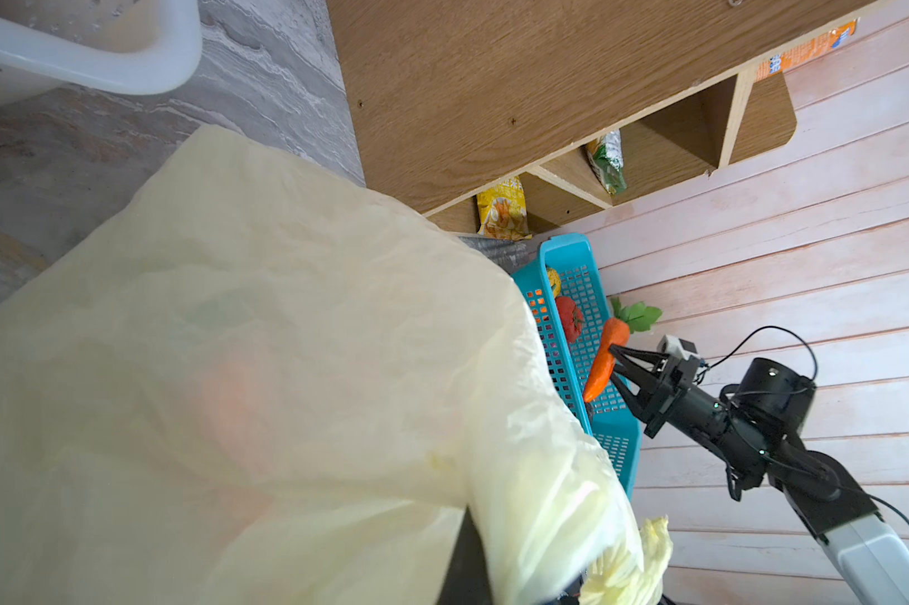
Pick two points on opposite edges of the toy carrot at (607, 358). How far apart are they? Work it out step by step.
Real size ~ 11.5 cm
Endpoints: (595, 398), (620, 319)
Size in the image = sqrt((620 - 595)**2 + (398 - 319)**2) = 83 px
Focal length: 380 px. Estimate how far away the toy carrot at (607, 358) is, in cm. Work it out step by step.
Distance from the camera = focal length * real size / size in the image = 380 * 11.5 / 83 = 52.7 cm
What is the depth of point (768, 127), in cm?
46.6
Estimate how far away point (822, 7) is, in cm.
20.5
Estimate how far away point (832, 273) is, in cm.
56.5
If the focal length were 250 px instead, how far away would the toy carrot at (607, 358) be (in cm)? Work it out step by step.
Distance from the camera = focal length * real size / size in the image = 250 * 11.5 / 83 = 34.6 cm
